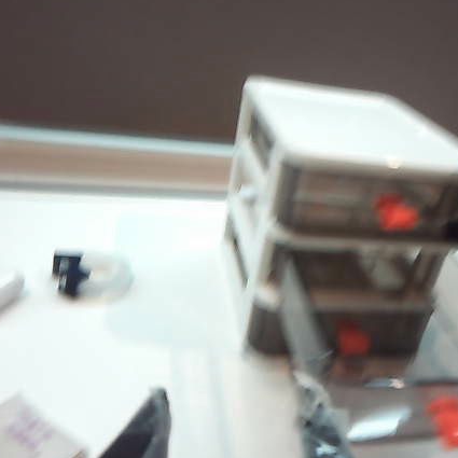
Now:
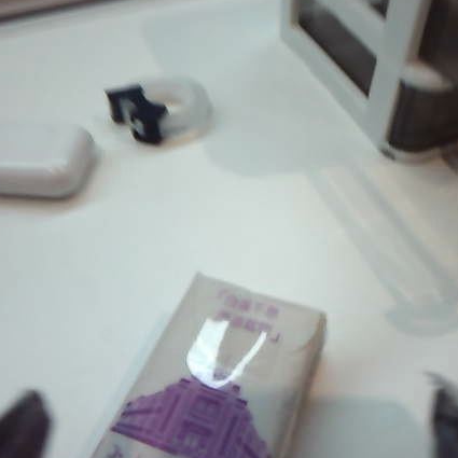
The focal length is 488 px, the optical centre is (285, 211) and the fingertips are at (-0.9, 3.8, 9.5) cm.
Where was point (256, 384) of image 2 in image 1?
out of view
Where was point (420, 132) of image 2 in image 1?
[273, 341]
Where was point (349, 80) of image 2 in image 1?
[241, 290]
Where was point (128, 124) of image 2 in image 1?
[58, 279]
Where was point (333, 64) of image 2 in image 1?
[239, 276]
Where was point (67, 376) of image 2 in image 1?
out of view
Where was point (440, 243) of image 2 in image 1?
[245, 434]
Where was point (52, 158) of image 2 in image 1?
out of view
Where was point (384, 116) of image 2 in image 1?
[246, 322]
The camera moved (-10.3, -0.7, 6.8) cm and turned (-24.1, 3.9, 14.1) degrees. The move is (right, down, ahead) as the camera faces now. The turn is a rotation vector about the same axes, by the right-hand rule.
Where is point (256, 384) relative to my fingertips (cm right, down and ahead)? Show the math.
In image 1: out of view, so can't triangulate
Depth by eye ~ 15.8 cm
Right of the camera = (x - centre x) * depth / focal length = (256 - 285) * 15.8 / 488 = -0.9 cm
Down from the camera = (y - centre y) * depth / focal length = (384 - 211) * 15.8 / 488 = 5.6 cm
From the fingertips = (right, down, depth) - fingertips = (-0.9, 5.6, 15.8) - (-0.9, 3.8, 9.5) = (0.0, 1.8, 6.3) cm
If I closed now, would that point be between the fingertips? no
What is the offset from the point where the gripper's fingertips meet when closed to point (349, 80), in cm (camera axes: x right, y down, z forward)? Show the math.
In image 1: (241, 290)
Lens distortion: small
Corrected for the turn = (241, 290) rotated by (24.1, -3.9, -14.1) degrees = (201, 96)
Parallax in x = 201 - 349 = -148 px
Pixels from centre = 201 - 285 = -84 px
Depth = (focal length * move right - pixels from centre * move ahead) / parallax = (488 * (-10.3) - (-84) * 6.8) / (-148) = (-5026.4 - (-571.2)) / (-148) = -4455.2 / (-148) = 30.1 cm
Right of the camera = (x - centre x) * depth / focal length = (349 - 285) * 30.1 / 488 = 3.9 cm
Down from the camera = (y - centre y) * depth / focal length = (80 - 211) * 30.1 / 488 = -8.1 cm
From the fingertips = (right, down, depth) - fingertips = (3.9, -8.1, 30.1) - (-0.9, 3.8, 9.5) = (4.8, -11.9, 20.6) cm
If I closed now, would that point be between the fingertips? no
